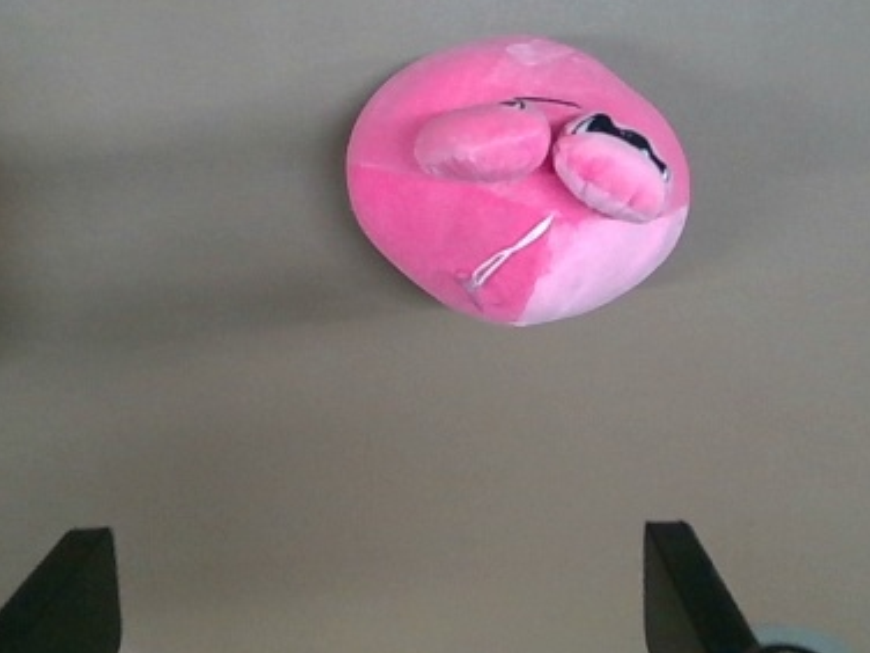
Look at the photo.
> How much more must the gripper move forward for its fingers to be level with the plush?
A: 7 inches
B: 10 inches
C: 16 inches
B: 10 inches
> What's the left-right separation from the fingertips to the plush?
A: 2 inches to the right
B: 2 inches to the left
A: 2 inches to the right
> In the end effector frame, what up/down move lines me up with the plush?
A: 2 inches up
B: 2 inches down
A: 2 inches up
